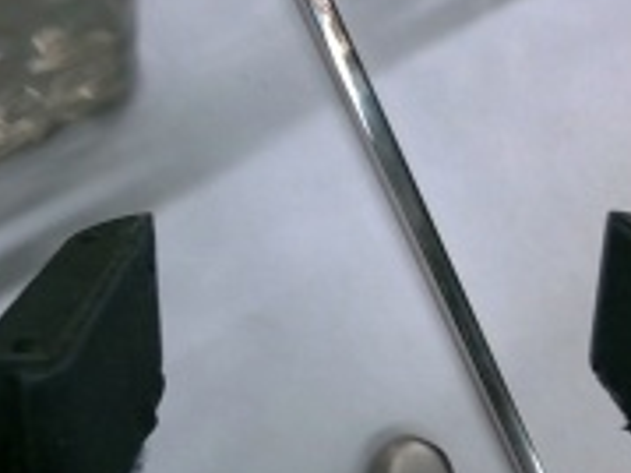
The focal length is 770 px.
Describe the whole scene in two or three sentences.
A thin, shiny metal rod lies diagonally across a pale surface between two dark gripper fingers. A small rounded metallic object is partly visible at the bottom edge, and a blurry grey-brown item sits in the top left corner. A soft shadow falls across the upper part of the surface.
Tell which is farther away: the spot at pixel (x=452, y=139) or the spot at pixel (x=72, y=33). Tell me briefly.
Looks like the spot at pixel (x=452, y=139).
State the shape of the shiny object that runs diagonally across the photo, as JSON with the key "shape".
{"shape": "long, thin and straight"}
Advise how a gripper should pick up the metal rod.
Turn the gripper so its fingers close across the rod's narrow width, and grip firmly because the polished surface may be slippery.
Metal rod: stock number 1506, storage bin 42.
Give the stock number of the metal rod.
The metal rod's stock number is 1506.
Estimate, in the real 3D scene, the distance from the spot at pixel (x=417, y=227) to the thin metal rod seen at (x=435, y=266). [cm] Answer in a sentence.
I get 1.0 centimetres.
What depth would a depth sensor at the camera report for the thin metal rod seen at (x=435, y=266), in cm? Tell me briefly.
Roughly 17.6 centimetres.
